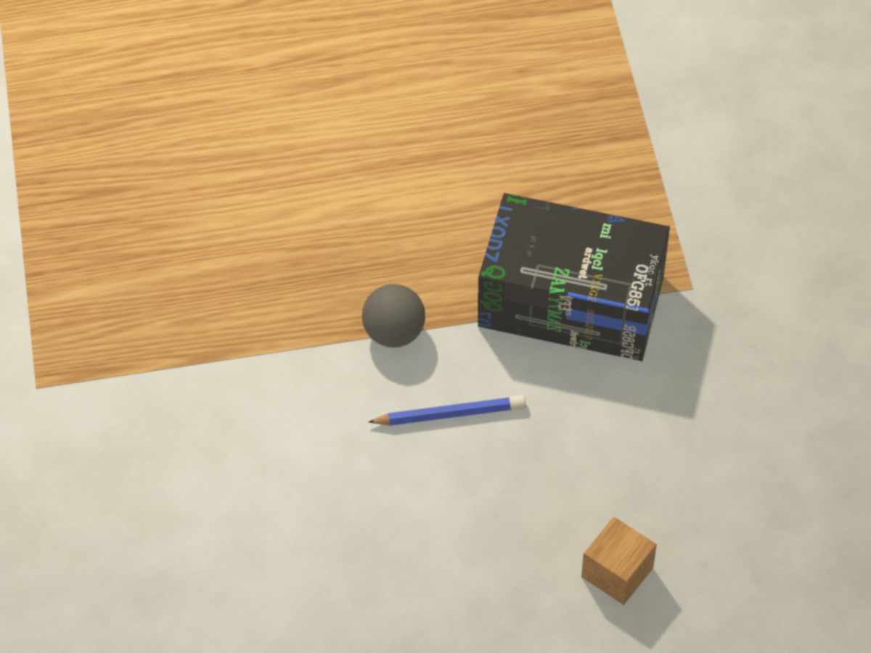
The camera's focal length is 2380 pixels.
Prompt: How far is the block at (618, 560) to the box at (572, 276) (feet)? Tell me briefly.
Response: Straight line: 0.6 feet.

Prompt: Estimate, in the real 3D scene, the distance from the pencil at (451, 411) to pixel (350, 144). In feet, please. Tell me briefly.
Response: Looks like 0.8 feet.

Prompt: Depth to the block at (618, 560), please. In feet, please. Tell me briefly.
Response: Looks like 4.9 feet.

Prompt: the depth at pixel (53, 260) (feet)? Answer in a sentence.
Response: It's 5.4 feet away.

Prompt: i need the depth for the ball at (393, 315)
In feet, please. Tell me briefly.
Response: About 5.2 feet from the camera.

